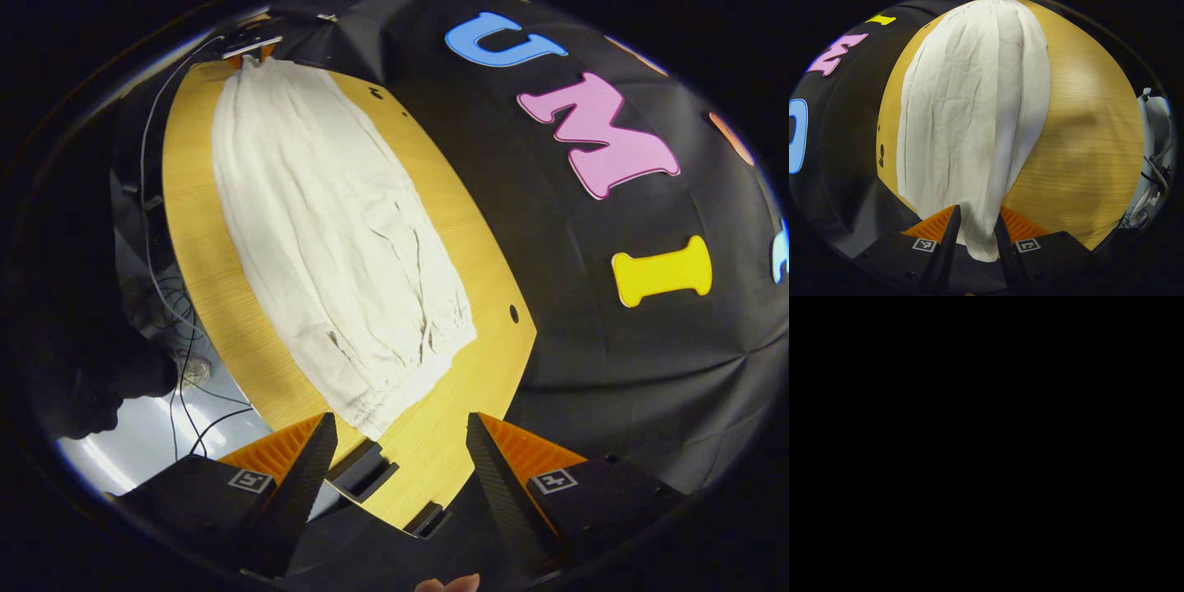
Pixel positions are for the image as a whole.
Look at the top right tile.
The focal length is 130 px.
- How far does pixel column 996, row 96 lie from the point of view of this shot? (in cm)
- 12.7 centimetres
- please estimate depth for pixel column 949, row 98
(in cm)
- 16.2 centimetres
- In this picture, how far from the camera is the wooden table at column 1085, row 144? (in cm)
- 9.2 centimetres
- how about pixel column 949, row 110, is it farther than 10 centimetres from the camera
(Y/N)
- Y
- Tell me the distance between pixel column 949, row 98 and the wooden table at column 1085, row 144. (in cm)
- 17.0 centimetres
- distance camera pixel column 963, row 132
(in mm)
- 153 millimetres
